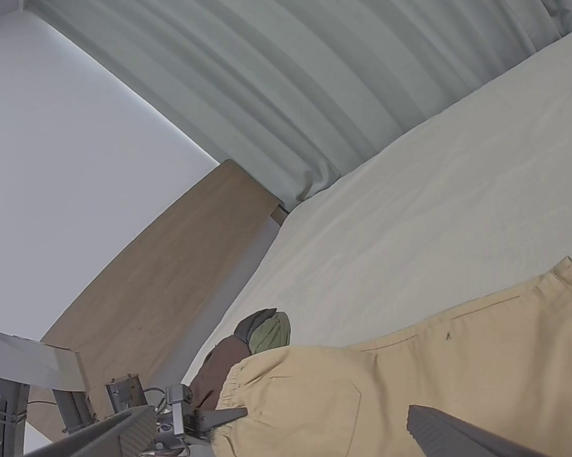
(1) please estimate depth for the spot at pixel <313, 140>
Measure in mm. No need to be exact. Don't use digits.
Solution: one thousand two hundred eighty-one millimetres
(2) Give me the depth of the spot at pixel <334, 302>. Measure in mm. No need to be exact. Don't use digits.
Solution: five hundred twenty-five millimetres
(3) camera to the spot at pixel <426, 81> distance pls
Measure in mm. No need to be exact. Don't use digits.
Solution: nine hundred twenty-nine millimetres
(4) Would you say the spot at pixel <305, 144> sits under 2000 millimetres away from the camera? Reply YES or NO.
Solution: YES
(5) What depth does the camera see the spot at pixel <374, 324> at? Measure in mm. No need to be exact. Don't use digits.
Solution: three hundred eighty-eight millimetres
(6) Who's closer to the camera, the spot at pixel <505, 143> or the spot at pixel <175, 274>?
Solution: the spot at pixel <505, 143>
